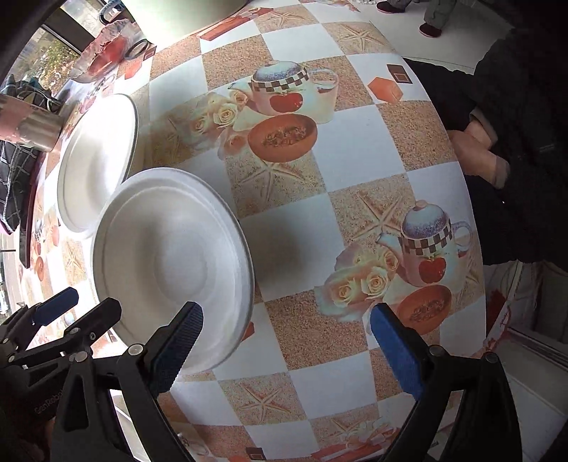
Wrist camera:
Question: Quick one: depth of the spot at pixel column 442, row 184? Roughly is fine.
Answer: Roughly 153mm

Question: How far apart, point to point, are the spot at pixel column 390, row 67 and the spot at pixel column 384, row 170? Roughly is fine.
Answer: Roughly 127mm

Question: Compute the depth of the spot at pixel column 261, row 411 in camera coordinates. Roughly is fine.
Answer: Roughly 171mm

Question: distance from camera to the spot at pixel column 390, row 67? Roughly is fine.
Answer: Roughly 154mm

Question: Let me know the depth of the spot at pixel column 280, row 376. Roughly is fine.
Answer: Roughly 169mm

